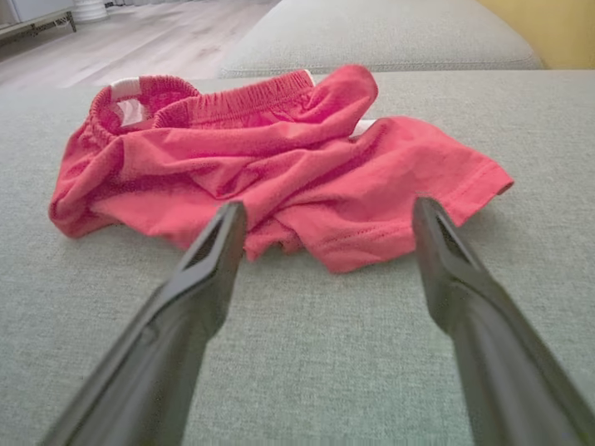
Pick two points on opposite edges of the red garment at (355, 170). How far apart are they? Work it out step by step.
True size ≈ 26.1 cm
Opposite edges: (73, 133), (507, 190)
Size in the image = √((507 - 73)² + (190 - 133)²) = 438 px
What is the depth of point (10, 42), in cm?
271.0
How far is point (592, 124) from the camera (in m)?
0.319
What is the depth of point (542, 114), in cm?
33.8
